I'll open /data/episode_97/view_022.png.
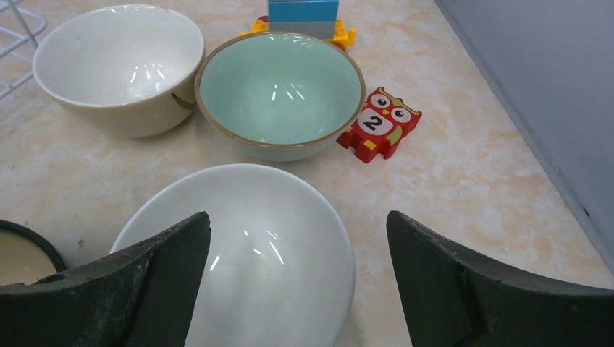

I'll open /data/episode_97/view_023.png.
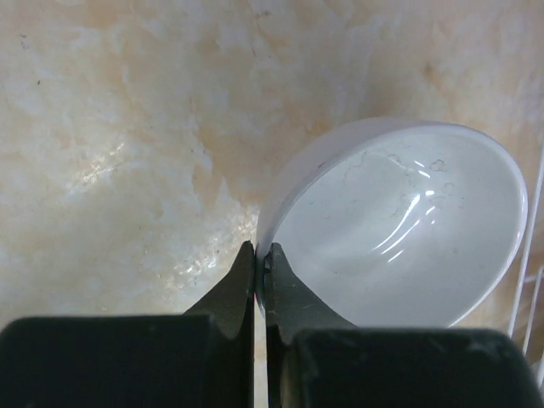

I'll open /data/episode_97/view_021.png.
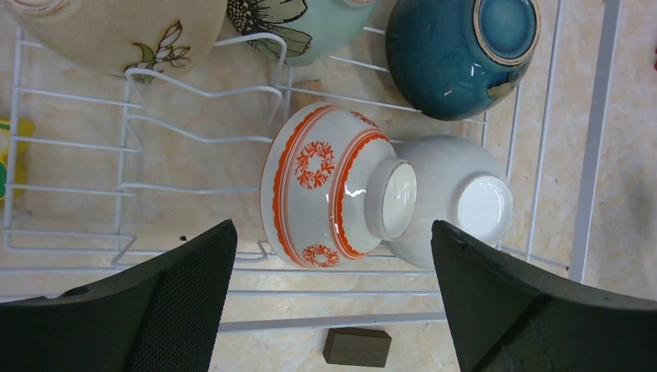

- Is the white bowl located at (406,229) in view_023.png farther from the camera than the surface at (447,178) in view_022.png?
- No
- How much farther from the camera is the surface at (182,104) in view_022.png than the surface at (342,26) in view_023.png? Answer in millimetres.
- 40 mm
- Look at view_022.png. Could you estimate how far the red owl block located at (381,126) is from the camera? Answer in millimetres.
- Around 266 mm
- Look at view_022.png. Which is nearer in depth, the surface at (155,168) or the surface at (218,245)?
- The surface at (218,245)
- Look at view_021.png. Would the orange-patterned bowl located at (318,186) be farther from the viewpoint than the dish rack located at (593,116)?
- No
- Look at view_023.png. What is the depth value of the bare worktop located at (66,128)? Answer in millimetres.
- Around 179 mm
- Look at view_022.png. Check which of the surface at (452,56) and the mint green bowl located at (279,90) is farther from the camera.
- The surface at (452,56)
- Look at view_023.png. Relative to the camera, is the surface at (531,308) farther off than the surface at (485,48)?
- Yes
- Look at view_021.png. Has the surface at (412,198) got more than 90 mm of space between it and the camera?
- Yes
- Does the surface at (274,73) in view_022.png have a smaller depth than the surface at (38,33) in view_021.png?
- No
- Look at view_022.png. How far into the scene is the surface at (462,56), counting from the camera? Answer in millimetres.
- Around 359 mm
